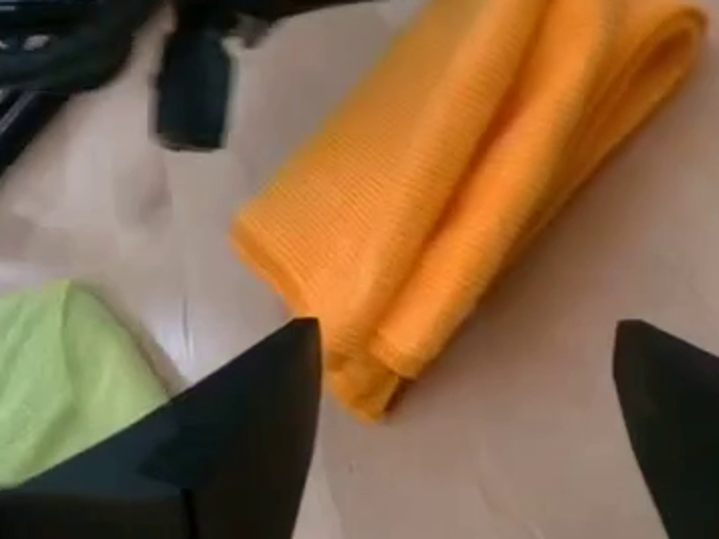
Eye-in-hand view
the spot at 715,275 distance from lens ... 151 mm.
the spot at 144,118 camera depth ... 408 mm.
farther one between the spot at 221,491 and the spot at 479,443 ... The spot at 479,443.
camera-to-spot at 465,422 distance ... 183 mm.
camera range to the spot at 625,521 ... 146 mm.
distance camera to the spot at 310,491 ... 211 mm.
